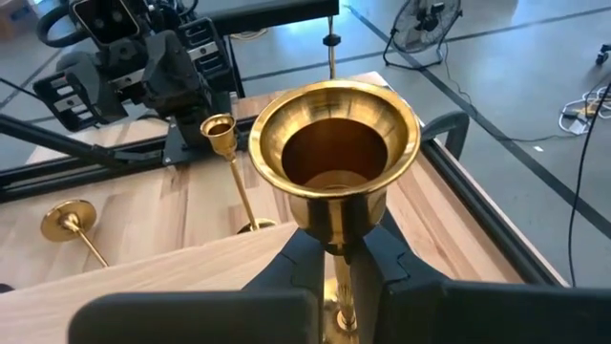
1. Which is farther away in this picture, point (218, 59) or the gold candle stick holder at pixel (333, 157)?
Point (218, 59).
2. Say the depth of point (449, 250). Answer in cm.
37.9 cm.
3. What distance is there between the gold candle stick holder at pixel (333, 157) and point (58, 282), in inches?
10.2 in.
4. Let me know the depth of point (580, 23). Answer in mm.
2761 mm.
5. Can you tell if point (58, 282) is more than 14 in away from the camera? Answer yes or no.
No.
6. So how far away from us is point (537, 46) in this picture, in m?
2.563 m.
